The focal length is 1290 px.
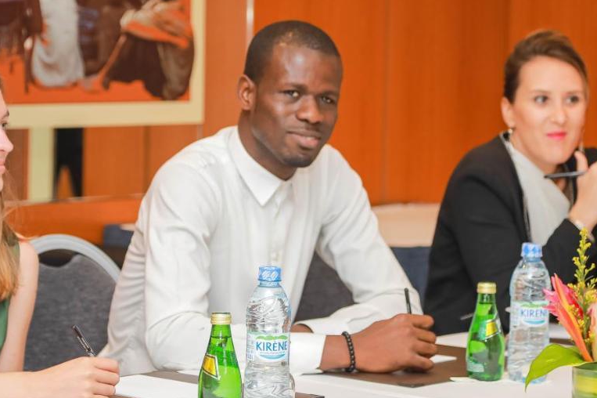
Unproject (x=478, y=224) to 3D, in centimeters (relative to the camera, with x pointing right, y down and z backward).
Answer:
(44, 6, -321)

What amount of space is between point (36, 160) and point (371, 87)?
2017 mm

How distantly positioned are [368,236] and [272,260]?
0.97 feet

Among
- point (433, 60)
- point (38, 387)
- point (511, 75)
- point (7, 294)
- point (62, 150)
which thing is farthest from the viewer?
point (433, 60)

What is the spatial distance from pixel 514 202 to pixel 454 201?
0.15m

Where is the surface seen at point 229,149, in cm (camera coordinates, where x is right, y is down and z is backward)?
(-16, -11, -294)

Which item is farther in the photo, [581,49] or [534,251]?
[581,49]

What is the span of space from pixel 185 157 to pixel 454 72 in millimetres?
3800

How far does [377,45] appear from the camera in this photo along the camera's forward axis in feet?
20.0

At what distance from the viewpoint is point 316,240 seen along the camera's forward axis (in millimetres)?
3172

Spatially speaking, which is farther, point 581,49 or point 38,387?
point 581,49

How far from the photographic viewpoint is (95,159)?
4.77m

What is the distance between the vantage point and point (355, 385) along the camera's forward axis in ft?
7.82

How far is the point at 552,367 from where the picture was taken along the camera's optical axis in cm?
205

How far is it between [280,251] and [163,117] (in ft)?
6.61

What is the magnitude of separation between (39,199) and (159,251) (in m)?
2.05

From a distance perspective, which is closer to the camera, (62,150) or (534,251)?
(534,251)

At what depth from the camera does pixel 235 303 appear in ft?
9.71

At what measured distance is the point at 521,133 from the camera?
11.1 ft

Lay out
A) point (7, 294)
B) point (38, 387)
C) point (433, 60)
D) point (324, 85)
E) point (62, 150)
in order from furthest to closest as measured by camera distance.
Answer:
point (433, 60), point (62, 150), point (324, 85), point (7, 294), point (38, 387)

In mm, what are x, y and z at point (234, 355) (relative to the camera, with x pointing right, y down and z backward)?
(-99, 242, -2006)

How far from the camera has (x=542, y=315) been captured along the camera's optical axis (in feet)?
8.41

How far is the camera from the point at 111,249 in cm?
451
